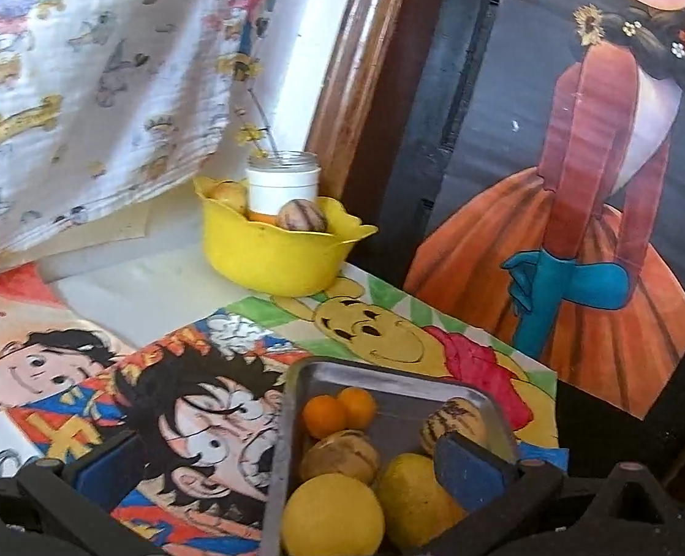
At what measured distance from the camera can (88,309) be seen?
0.375 m

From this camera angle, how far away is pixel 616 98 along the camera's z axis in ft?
2.176

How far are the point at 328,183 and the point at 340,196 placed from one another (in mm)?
26

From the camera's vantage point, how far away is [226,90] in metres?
0.492

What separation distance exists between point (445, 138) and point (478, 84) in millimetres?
121

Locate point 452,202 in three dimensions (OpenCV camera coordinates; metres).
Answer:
(0.204, -0.141, 0.817)

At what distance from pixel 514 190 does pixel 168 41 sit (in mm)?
619

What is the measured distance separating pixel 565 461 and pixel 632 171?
0.589 meters

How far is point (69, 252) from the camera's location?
409mm

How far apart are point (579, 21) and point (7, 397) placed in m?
0.957

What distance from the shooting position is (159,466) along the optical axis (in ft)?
0.808

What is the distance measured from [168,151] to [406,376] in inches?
13.22

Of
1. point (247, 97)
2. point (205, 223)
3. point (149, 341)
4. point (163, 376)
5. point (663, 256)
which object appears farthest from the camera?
point (663, 256)

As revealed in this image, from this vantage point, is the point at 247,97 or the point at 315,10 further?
the point at 315,10

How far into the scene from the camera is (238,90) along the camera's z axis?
20.82 inches

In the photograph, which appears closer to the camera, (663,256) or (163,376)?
(163,376)

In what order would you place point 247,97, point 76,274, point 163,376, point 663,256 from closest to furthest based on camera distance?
point 163,376 < point 76,274 < point 247,97 < point 663,256

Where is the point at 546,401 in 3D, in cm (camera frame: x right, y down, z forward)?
(25.6, 14.6, 50.8)

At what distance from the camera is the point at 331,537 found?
198mm

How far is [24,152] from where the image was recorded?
0.891ft

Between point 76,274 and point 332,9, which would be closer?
point 76,274

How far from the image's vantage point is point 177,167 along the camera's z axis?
18.94 inches

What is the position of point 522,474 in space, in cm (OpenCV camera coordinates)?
(4.1, 4.2, 8.8)
